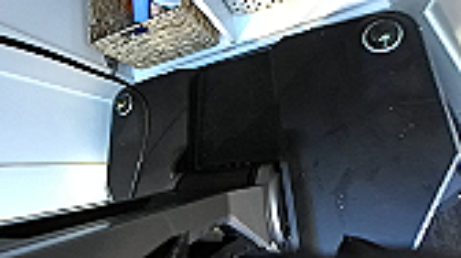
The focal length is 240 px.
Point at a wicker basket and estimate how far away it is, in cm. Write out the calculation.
Location: (179, 34)
Endpoints: (91, 34), (218, 34)
Apparent span = 218 - 91 = 127 px
Physical span ≈ 36.3 cm
Distance from the camera = focal length · physical span / apparent span = 240 · 36.3 / 127 = 68.6 cm
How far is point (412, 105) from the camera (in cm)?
34.8
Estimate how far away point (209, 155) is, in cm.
49.8
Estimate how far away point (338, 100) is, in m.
0.393
